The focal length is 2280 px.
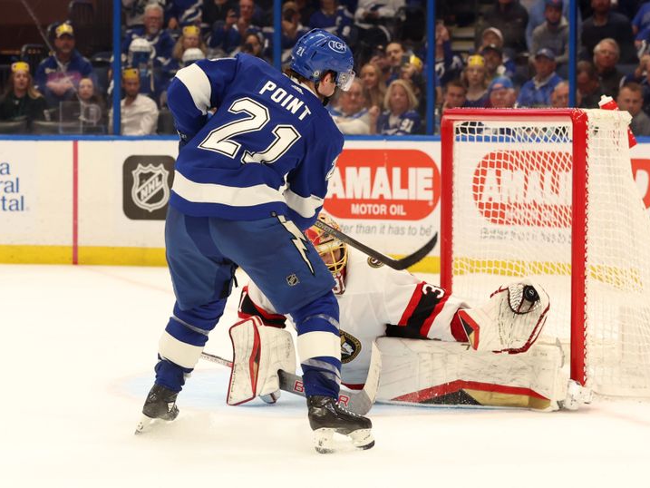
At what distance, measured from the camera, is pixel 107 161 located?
14845mm

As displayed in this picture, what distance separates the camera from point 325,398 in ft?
17.9

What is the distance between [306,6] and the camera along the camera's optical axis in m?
15.2

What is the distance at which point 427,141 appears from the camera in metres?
13.7

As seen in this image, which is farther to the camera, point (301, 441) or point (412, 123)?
point (412, 123)

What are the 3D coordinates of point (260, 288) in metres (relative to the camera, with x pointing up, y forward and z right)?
(-0.11, 5.59, -0.16)

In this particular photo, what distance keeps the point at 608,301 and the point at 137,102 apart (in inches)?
326

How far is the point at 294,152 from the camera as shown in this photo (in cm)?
556

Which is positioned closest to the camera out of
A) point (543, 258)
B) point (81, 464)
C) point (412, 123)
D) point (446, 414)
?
point (81, 464)

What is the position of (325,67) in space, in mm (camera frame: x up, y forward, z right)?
(442, 5719, 0)

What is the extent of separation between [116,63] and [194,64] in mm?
9746

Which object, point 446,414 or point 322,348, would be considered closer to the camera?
point 322,348

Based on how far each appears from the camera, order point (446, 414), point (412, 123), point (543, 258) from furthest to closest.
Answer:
point (412, 123)
point (543, 258)
point (446, 414)

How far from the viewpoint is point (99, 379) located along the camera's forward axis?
7548 mm

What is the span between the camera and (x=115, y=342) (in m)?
9.06

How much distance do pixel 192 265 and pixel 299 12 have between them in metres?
9.69

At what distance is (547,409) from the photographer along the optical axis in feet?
21.4

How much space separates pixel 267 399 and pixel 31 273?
24.1 ft

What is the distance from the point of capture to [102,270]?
14.3 m

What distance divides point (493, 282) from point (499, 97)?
19.9ft

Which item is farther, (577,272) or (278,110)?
(577,272)

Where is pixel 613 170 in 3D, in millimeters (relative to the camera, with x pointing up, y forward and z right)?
(236, 7280, 922)

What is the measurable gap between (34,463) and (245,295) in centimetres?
158
